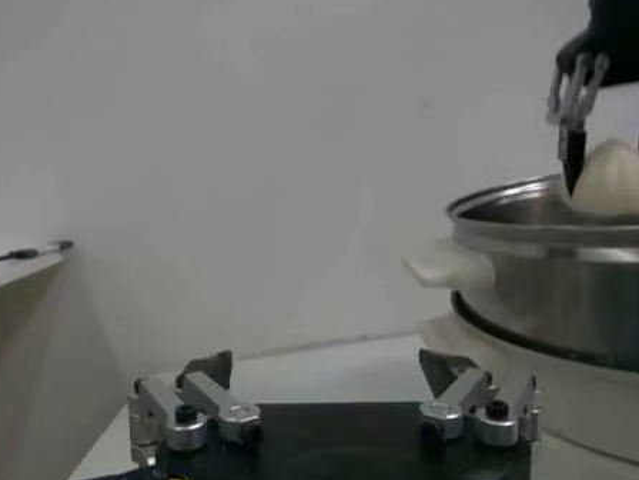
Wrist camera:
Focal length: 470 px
**Question:** Which lies at a shorter distance from the camera: the surface at (x=119, y=122) or the surface at (x=452, y=205)?
**Answer:** the surface at (x=452, y=205)

**Question:** Which lies at a shorter distance from the camera: the surface at (x=157, y=206) or the surface at (x=551, y=383)?
**Answer:** the surface at (x=551, y=383)

**Question:** Which lies at a shorter distance from the camera: the surface at (x=160, y=242) or the surface at (x=120, y=463)?
**Answer:** the surface at (x=120, y=463)

**Question:** how far is the surface at (x=120, y=463) from the surface at (x=273, y=153) in real life
A rough figure will do.
**Answer:** 43 centimetres

**Question:** I want to know how far the surface at (x=273, y=153) is from the camera. A rough figure will do.
**Answer:** 66 centimetres

**Question:** Based on this photo, what's the distance between the surface at (x=160, y=242) and the surface at (x=452, y=205)? A rough figure will do.
**Answer:** 45 centimetres

